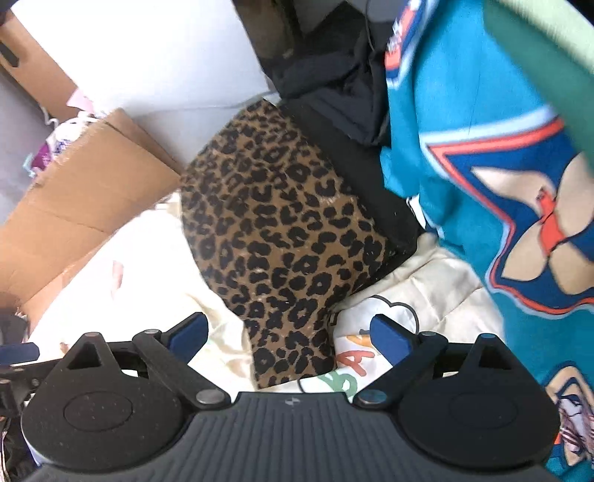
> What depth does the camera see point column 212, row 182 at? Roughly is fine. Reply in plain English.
Somewhere near 15 inches.
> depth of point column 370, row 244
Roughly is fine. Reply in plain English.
Roughly 12 inches.
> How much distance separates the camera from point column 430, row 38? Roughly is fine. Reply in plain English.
Point column 430, row 38 sits about 5 inches away.
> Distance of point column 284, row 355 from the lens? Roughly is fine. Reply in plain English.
That's 12 inches.
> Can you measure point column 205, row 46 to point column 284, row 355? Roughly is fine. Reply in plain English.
approx 18 inches
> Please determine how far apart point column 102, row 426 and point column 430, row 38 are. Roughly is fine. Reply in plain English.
10 inches
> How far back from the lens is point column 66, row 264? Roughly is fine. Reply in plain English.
It's roughly 22 inches from the lens.
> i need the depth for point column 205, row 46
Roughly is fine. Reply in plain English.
It's about 12 inches away.
